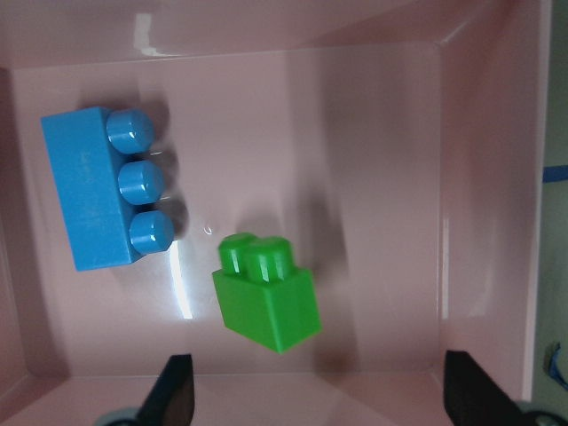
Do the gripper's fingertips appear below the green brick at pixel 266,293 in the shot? yes
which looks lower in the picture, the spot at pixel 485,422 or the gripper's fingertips the spot at pixel 485,422
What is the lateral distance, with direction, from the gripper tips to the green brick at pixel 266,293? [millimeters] left 22 millimeters
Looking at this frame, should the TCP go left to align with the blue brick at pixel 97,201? yes
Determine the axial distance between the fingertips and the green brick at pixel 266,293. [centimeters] 5.3 centimeters
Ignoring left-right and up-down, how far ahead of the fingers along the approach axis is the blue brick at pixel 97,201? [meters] 0.091 meters
